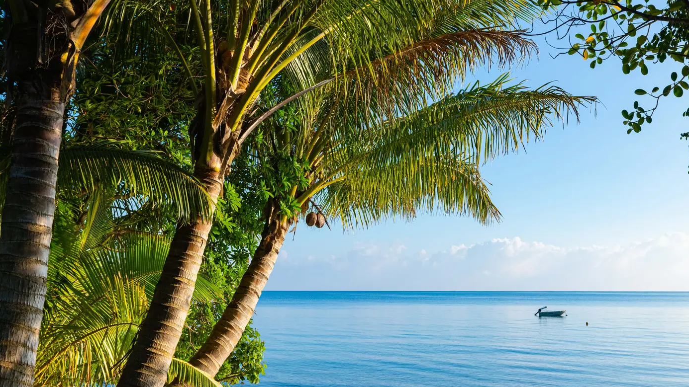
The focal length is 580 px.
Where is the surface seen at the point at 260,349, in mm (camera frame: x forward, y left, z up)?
(8104, 1145, -2168)

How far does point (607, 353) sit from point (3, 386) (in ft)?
89.9

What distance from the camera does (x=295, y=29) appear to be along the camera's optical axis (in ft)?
17.1

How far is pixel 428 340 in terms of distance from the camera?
3266 cm

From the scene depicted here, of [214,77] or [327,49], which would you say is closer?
[214,77]

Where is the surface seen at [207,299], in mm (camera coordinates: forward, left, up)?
(6171, 1418, -1113)

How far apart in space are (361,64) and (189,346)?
413 centimetres

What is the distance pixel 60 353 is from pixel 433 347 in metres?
26.0

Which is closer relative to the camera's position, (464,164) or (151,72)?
(151,72)

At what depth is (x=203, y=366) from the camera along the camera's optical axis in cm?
572

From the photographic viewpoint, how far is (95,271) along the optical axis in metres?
4.69

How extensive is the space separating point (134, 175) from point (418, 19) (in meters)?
2.53

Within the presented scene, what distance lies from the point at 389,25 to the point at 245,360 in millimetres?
5090

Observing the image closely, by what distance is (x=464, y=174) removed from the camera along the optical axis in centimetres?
825

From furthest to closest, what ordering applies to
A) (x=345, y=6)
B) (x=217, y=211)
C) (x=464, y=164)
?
(x=464, y=164), (x=217, y=211), (x=345, y=6)

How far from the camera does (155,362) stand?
4.35m

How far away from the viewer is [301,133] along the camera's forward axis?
24.0ft

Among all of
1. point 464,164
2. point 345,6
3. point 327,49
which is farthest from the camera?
point 464,164

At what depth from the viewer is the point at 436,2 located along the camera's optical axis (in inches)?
192

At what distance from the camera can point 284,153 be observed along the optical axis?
22.7 feet

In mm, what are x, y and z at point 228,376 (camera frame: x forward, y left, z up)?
(7910, 1548, -2471)

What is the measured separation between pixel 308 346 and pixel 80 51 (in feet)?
93.8

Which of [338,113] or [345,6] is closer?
[345,6]
